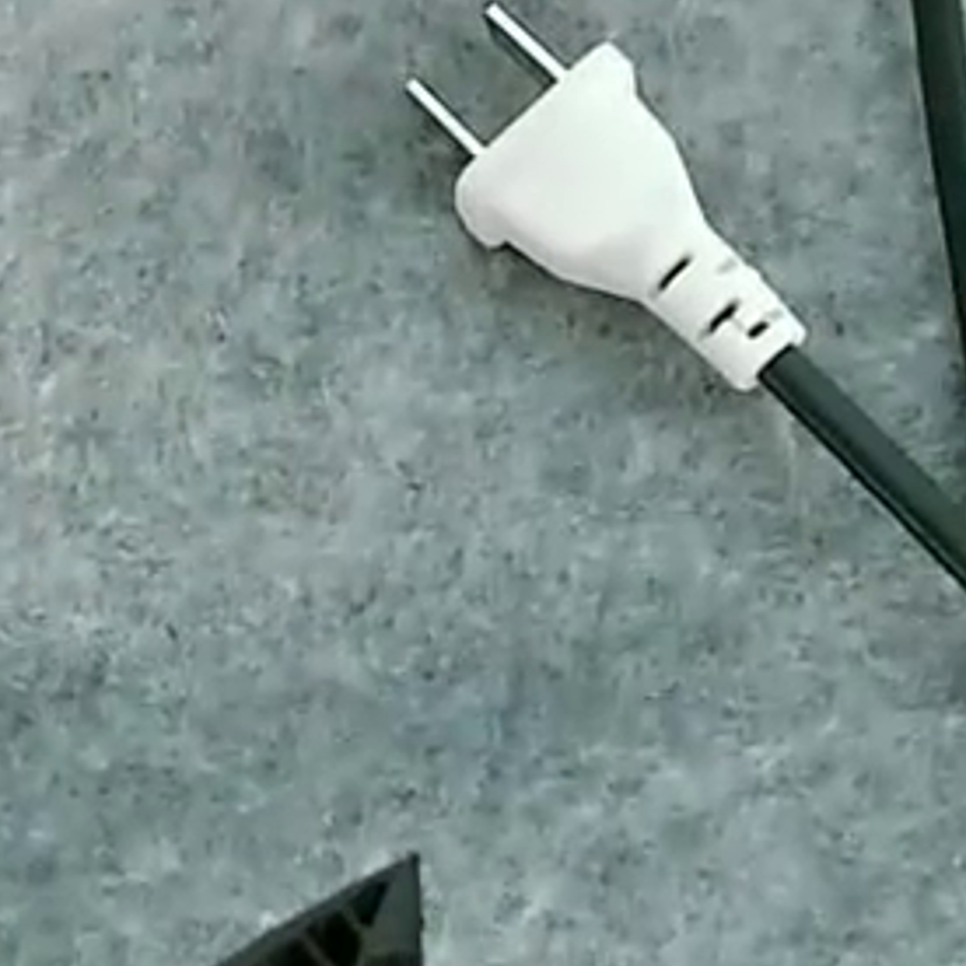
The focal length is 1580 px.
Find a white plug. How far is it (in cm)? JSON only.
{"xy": [586, 180], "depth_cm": 17.0}
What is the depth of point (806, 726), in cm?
17.3
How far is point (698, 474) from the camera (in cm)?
17.7
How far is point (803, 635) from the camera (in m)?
0.17
